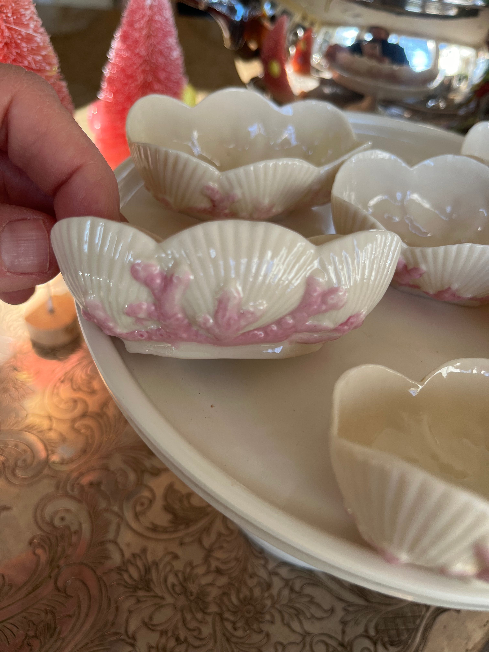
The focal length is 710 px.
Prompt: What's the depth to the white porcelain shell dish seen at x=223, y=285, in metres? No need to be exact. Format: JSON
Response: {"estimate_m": 0.21}

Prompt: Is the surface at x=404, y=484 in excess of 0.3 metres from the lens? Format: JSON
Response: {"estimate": false}

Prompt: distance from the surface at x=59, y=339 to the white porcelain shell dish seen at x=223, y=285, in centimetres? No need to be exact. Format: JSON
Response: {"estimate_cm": 12}

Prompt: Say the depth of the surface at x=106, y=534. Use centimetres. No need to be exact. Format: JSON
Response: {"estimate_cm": 25}

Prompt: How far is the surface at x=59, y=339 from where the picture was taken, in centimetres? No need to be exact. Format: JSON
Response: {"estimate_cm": 30}

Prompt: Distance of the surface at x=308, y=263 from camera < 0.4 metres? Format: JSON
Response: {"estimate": true}

